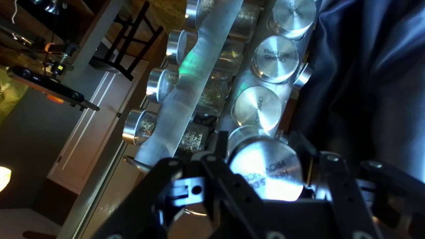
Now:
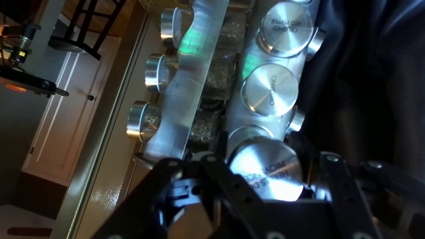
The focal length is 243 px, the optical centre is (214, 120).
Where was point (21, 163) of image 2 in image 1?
[48, 170]
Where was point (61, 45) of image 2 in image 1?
[101, 65]
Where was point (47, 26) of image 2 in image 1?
[90, 47]
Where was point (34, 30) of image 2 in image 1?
[74, 49]
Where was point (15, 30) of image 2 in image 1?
[59, 48]
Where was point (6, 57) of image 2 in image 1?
[47, 70]
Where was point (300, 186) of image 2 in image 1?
moved
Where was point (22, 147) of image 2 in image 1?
[51, 155]
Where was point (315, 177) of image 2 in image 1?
on the gripper
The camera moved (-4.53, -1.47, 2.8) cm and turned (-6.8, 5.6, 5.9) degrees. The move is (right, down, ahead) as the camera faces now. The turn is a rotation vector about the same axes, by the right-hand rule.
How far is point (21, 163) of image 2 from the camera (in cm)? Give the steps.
In image 1: (48, 170)
Lens distortion: small
With the camera's turn undone = (48, 170) rotated by (6.8, -5.6, -5.9) degrees = (20, 162)
Shift in x = 20 − 21 = -1 px, too small to triangulate
Estimated depth ≈ 325.2 cm
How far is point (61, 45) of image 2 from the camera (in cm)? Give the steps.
In image 1: (101, 65)
Lens distortion: small
With the camera's turn undone = (101, 65) rotated by (6.8, -5.6, -5.9) degrees = (59, 44)
Shift in x = 59 − 61 = -2 px, too small to triangulate
Estimated depth ≈ 210.0 cm
